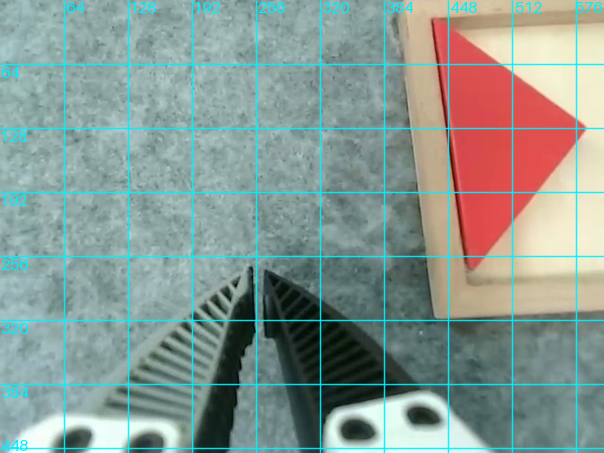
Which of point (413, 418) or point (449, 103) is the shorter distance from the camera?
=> point (413, 418)
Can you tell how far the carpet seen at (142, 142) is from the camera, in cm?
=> 14.9
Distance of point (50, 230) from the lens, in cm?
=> 14.5
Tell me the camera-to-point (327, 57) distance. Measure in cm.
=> 15.2
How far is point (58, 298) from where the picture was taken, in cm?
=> 14.0
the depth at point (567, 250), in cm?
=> 13.5
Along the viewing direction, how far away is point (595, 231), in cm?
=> 13.5
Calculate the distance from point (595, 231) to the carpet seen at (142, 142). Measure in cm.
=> 15.3
